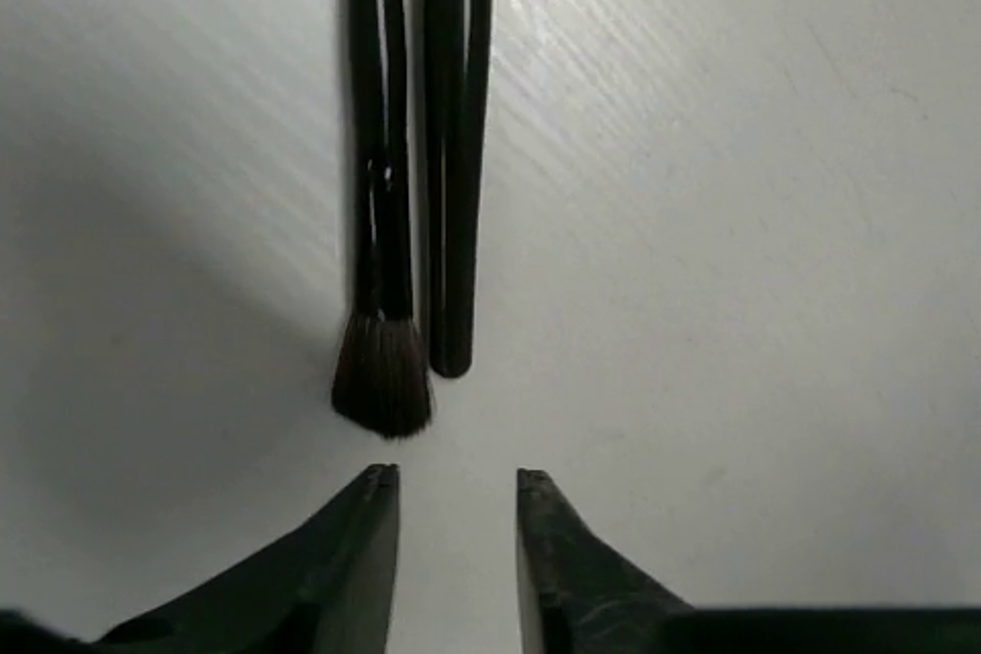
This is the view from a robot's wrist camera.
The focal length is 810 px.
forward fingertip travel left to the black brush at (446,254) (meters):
0.061
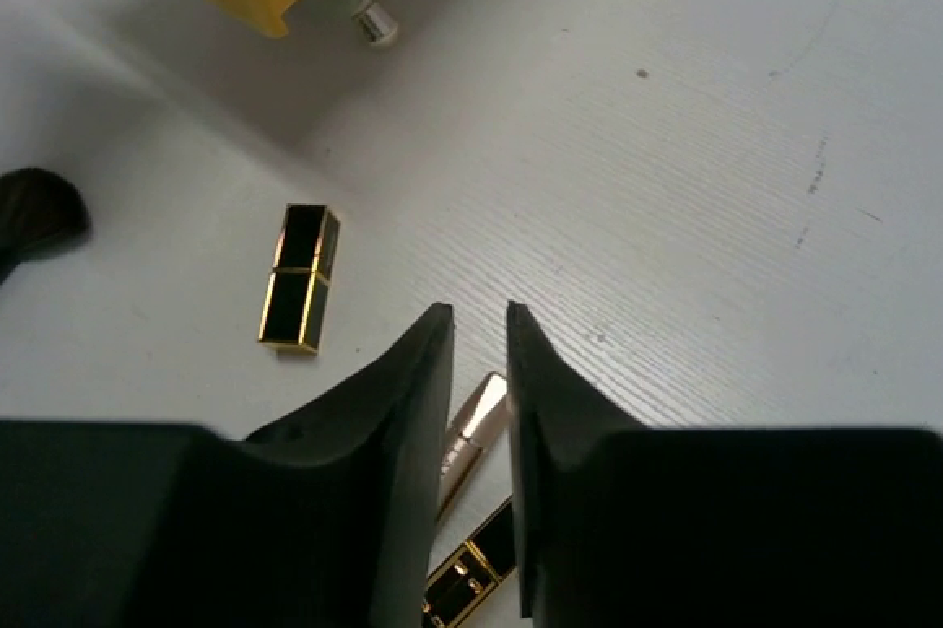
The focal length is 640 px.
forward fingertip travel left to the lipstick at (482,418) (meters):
0.041
